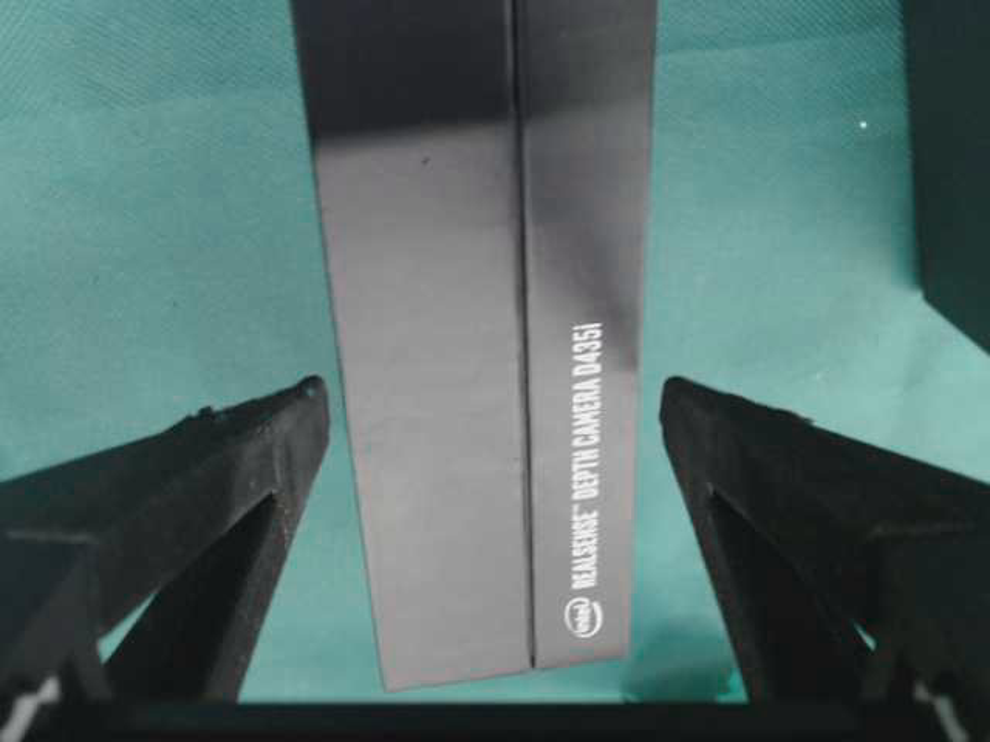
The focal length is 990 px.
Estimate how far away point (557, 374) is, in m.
0.16
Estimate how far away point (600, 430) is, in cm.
16.9
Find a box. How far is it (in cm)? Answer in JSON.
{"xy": [480, 127], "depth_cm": 13.8}
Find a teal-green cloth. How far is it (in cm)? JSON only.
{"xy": [163, 282], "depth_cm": 23.9}
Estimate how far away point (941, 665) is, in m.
0.09
